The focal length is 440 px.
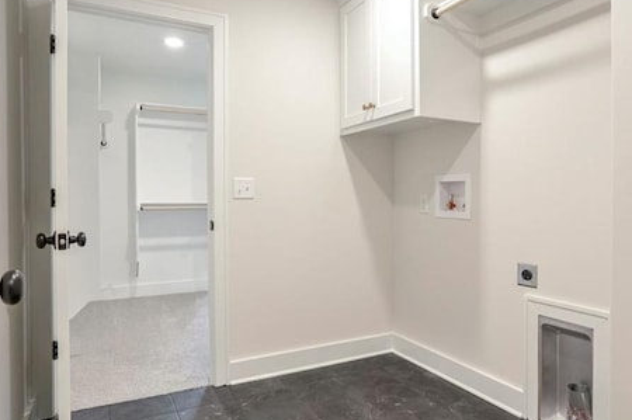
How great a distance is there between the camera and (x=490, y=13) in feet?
7.07

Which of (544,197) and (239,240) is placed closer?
(544,197)

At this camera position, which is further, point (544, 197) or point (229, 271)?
point (229, 271)

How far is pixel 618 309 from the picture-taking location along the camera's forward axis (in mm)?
854

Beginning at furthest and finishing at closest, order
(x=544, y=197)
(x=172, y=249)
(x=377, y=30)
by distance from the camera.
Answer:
1. (x=172, y=249)
2. (x=377, y=30)
3. (x=544, y=197)

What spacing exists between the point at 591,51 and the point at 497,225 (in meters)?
0.88

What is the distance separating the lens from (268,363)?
2618 millimetres

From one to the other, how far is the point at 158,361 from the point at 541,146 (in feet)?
8.41

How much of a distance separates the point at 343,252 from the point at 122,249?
288 centimetres

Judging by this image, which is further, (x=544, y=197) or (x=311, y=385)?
(x=311, y=385)

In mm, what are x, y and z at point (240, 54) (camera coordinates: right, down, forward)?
(-420, -889, 2525)

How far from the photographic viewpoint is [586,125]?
173cm

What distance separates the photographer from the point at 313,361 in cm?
273

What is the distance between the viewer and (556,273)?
187cm

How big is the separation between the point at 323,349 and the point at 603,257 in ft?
5.46

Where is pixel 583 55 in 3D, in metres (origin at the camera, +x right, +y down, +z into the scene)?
(1.11, -0.64, 1.72)

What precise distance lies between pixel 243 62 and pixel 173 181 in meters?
2.70

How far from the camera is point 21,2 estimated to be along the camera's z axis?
2.00 metres

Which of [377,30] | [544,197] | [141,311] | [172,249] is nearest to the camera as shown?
[544,197]

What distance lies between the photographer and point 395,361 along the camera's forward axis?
2.78 m

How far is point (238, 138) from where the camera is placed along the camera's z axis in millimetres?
2534

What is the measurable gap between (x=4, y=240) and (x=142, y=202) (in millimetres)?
3145

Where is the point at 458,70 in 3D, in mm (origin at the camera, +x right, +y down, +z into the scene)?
(724, -705, 2164)
